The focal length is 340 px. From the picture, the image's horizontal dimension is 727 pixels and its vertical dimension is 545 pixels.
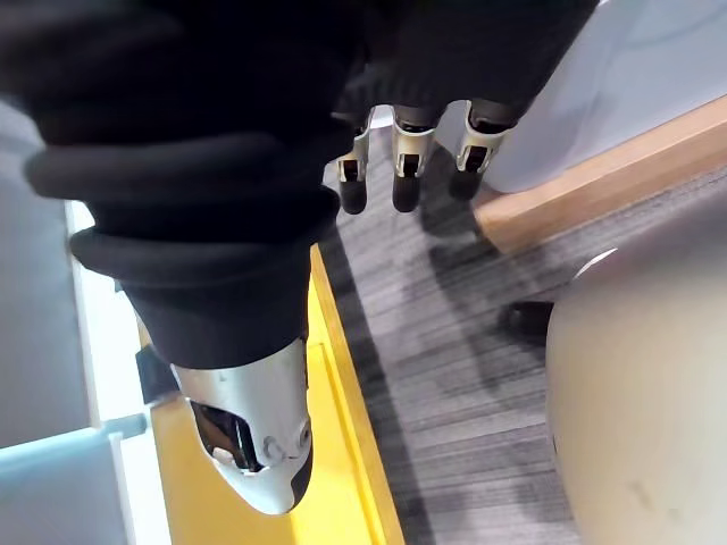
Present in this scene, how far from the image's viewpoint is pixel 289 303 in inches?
2.45

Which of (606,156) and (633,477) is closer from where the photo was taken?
(633,477)

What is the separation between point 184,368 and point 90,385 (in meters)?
1.026

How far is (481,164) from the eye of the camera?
5.38 inches

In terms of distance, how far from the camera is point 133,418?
82.0 cm

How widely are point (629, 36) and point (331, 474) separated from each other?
1.740 feet

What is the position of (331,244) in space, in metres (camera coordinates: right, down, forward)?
(-0.051, -0.091, 0.770)

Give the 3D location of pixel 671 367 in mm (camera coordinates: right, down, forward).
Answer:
(112, 29, 120)

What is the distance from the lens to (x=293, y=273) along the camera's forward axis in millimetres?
60

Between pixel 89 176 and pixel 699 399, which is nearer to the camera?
pixel 89 176

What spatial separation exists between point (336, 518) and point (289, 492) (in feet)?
1.538

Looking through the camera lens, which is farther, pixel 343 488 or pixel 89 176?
pixel 343 488

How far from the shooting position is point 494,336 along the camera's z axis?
59.4 cm

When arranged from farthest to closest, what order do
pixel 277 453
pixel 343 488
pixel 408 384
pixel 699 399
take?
pixel 408 384 > pixel 343 488 > pixel 699 399 > pixel 277 453

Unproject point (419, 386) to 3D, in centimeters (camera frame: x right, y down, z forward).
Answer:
(12.4, 19.1, 64.6)

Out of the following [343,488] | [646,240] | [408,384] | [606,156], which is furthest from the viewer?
[408,384]

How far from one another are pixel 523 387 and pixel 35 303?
106.5 centimetres

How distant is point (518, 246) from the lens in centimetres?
52.9

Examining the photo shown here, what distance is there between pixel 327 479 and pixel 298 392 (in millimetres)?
477

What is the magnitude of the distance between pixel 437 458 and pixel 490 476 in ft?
0.290

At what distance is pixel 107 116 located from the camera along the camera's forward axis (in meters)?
0.043

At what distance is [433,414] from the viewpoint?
62.9cm

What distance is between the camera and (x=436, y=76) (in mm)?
60
